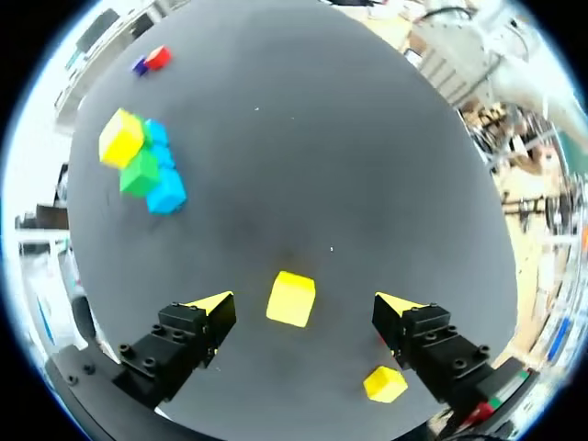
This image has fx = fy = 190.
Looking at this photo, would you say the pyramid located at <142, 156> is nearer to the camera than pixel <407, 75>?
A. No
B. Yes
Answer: B
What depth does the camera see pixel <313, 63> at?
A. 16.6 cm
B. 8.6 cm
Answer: A
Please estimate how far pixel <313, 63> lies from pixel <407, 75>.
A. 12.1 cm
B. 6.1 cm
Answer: A
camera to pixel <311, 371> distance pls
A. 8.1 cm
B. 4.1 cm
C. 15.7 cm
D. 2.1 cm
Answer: C
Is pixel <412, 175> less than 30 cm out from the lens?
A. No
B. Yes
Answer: B
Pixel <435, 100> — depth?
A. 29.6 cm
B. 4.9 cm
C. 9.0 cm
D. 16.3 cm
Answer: D
